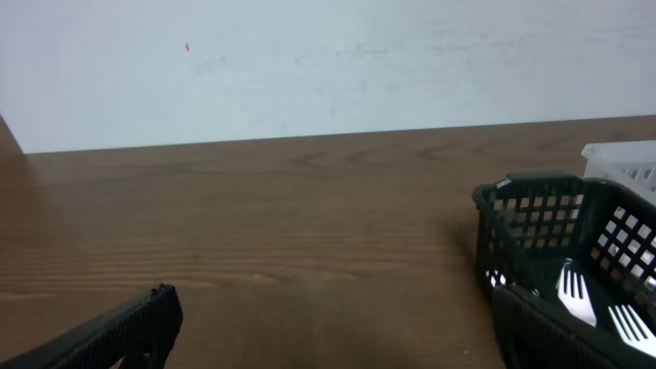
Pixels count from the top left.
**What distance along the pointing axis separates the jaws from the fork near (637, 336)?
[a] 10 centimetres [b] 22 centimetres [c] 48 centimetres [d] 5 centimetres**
a

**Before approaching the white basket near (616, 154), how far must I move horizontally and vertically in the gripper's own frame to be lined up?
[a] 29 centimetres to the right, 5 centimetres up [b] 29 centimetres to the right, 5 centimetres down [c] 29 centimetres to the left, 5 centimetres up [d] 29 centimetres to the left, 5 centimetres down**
b

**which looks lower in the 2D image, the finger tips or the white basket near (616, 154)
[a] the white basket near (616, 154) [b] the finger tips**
b

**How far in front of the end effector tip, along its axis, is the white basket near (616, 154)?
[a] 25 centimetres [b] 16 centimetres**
a

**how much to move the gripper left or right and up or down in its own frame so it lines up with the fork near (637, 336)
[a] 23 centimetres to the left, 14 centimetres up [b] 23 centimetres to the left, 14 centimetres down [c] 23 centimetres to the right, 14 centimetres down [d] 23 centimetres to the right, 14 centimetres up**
c

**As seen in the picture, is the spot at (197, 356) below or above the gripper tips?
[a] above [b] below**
b

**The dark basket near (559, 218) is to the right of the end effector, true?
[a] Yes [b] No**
a

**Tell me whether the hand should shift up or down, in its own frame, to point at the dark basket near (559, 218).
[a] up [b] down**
b

